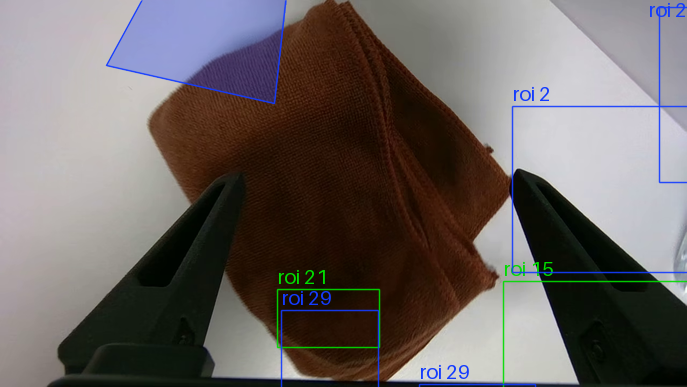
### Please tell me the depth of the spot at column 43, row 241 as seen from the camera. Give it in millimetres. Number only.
175

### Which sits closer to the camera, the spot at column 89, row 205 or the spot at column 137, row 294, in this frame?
spot at column 137, row 294

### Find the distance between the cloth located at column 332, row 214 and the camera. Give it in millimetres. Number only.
153

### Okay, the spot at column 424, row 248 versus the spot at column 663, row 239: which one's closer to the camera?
spot at column 424, row 248

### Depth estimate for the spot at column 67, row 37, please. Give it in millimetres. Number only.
172

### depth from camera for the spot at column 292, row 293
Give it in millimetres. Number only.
155

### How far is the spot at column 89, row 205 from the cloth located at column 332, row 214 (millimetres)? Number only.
128

